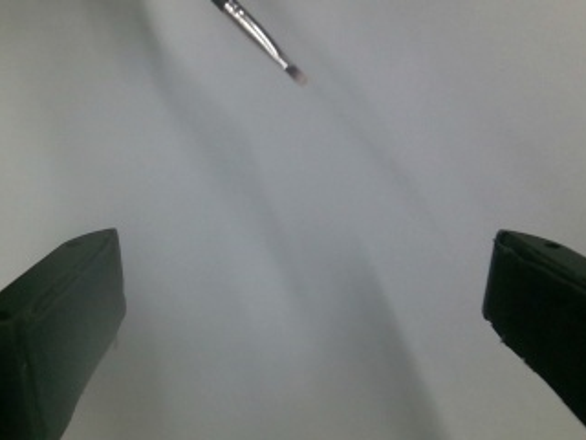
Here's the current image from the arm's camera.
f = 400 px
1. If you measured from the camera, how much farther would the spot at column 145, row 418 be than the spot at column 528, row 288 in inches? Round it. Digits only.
3
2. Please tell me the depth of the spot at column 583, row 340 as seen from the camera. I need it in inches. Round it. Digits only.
3
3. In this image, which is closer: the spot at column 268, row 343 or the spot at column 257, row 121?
spot at column 268, row 343
